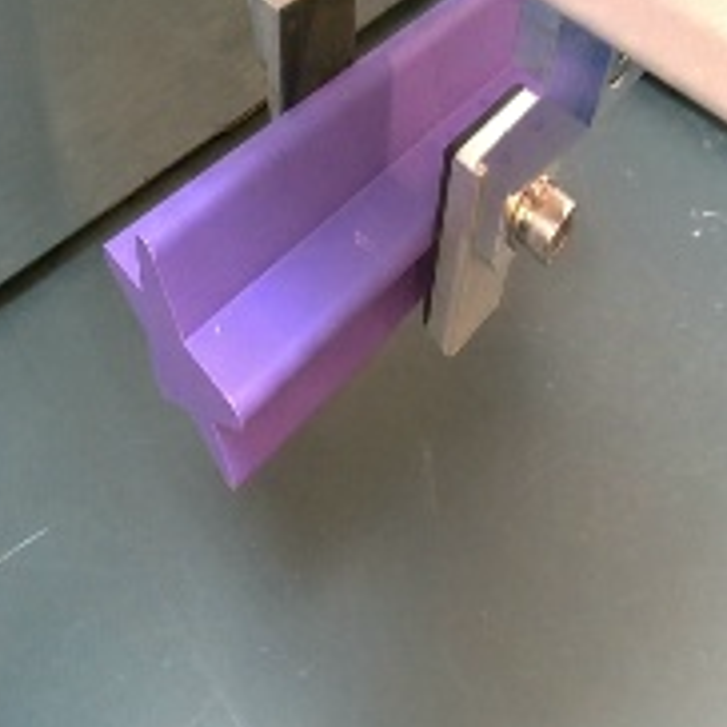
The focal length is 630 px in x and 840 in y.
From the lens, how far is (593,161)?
251 millimetres

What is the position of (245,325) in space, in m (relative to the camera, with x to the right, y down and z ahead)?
(-0.020, -0.005, 0.106)

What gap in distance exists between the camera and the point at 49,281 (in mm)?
219

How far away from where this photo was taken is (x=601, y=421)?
0.193 metres

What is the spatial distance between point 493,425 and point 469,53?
84 millimetres

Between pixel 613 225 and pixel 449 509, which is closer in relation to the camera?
pixel 449 509

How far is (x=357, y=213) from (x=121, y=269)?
44 millimetres

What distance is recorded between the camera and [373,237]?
0.384 feet

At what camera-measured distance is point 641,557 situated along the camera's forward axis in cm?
17.2

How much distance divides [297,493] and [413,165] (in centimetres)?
8.3

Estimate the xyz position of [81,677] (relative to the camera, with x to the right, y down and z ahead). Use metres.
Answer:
(-0.072, 0.060, 0.156)

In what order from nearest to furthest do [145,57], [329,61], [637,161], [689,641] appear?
[329,61] < [689,641] < [145,57] < [637,161]

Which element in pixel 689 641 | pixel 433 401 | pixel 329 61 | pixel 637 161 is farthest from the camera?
pixel 637 161

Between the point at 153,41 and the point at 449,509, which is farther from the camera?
the point at 153,41

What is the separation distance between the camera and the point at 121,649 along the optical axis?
15.9 cm

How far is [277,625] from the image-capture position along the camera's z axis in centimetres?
16.3

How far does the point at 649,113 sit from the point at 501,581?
0.177 metres

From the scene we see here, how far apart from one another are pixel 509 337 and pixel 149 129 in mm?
144

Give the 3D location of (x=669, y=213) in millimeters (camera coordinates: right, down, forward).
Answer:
(114, -42, 236)

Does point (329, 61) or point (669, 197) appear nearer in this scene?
point (329, 61)

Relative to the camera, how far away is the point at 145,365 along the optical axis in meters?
0.202

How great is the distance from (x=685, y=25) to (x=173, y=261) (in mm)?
74

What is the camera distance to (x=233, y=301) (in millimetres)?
109
